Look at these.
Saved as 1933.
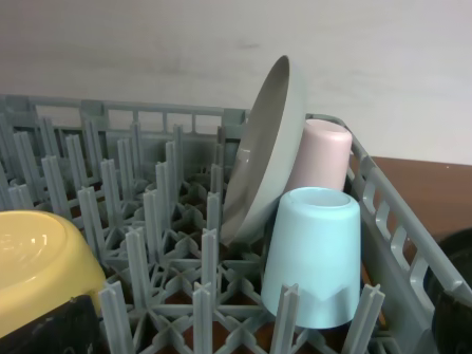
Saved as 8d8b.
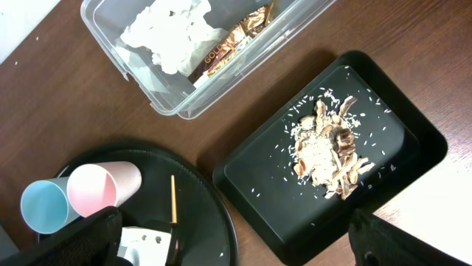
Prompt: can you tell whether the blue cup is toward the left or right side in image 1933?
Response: Right

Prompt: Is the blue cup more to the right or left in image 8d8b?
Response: Left

